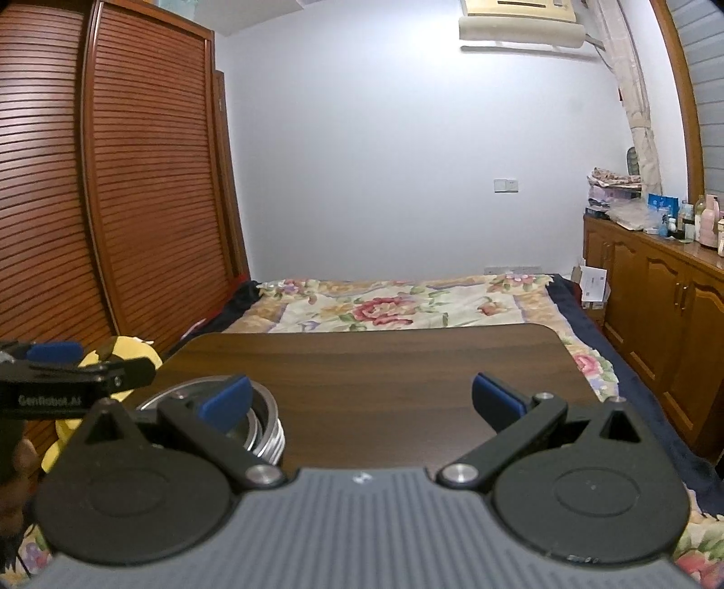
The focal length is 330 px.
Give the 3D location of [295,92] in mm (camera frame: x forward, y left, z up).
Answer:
(1968, 481, 1410)

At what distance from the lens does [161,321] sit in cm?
100.4

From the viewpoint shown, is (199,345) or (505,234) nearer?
(199,345)

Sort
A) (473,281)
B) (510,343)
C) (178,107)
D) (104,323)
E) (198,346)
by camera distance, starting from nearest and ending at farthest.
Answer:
(510,343) → (198,346) → (104,323) → (178,107) → (473,281)

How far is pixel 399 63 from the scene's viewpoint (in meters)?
1.78

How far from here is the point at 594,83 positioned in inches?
59.30

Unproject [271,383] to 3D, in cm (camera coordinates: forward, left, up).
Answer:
(43.4, 12.7, -11.8)

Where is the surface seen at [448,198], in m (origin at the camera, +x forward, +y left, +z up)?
(2.035, -0.534, 0.627)

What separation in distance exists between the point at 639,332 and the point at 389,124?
6.185ft

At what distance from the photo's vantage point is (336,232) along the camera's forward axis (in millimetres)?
2255

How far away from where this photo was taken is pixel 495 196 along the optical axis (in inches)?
77.39

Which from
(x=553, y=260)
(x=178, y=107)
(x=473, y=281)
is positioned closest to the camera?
(x=178, y=107)

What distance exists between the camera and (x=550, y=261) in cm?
201.0

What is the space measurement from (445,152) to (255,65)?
1.53 m

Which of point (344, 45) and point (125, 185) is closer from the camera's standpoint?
point (125, 185)

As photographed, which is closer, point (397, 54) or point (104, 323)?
point (104, 323)

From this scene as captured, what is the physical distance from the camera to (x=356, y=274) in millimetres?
2329

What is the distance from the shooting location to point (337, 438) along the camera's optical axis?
0.33 metres

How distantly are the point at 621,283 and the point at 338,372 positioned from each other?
5.672 feet

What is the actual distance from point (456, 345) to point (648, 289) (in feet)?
4.47

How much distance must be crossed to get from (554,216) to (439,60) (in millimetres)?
1270

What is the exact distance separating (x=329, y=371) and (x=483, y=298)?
3.279ft

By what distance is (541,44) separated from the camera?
1461 mm
